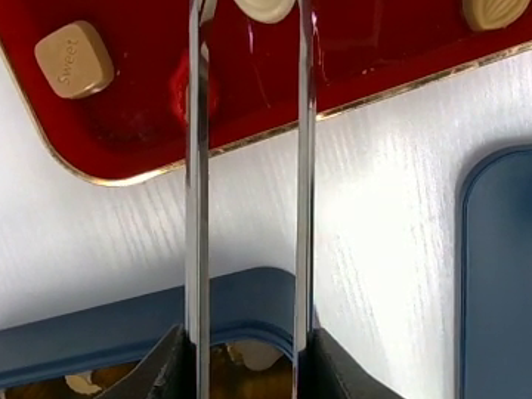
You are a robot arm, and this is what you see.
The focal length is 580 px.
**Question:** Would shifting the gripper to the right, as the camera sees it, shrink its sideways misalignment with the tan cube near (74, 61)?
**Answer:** no

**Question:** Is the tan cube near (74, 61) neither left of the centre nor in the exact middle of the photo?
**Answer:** no

